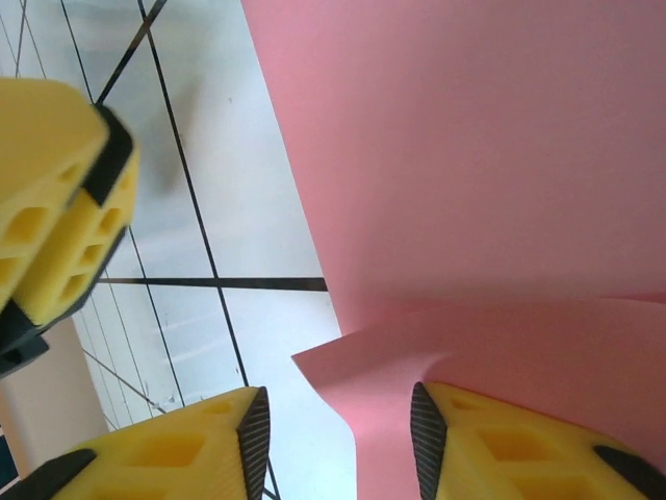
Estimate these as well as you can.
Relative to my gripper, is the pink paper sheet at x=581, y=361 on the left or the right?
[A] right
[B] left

[A]

